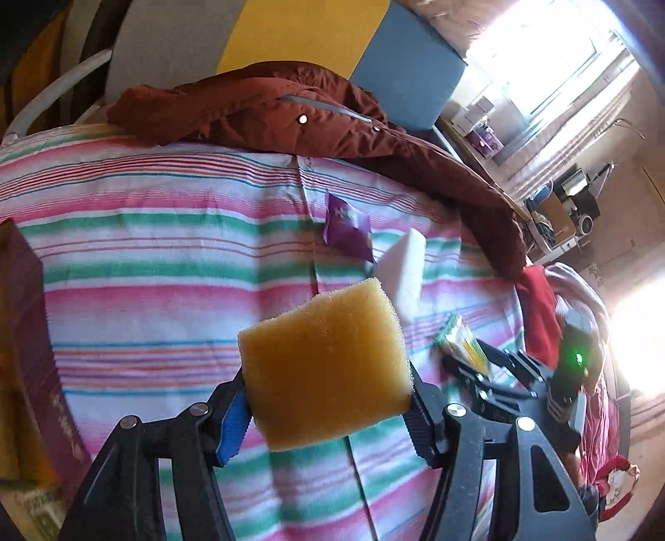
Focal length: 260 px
Prompt: nearer the camera? point (x=469, y=486) or point (x=206, y=88)
Response: Point (x=469, y=486).

Prompt: Who is nearer to the camera, point (x=225, y=199) or point (x=232, y=334)?
Response: Point (x=232, y=334).

Prompt: What depth does the camera see point (x=373, y=147) at? Roughly is fine. Say it as you would aloud.
Response: Twenty-nine centimetres.

Prompt: Which lies at the greater depth: point (x=127, y=162) or point (x=370, y=310)?
Response: Point (x=127, y=162).

Prompt: Find the distance between point (x=127, y=162) and point (x=206, y=88). Roughly is fine. Say it as you would aloud.
Response: Ten centimetres.

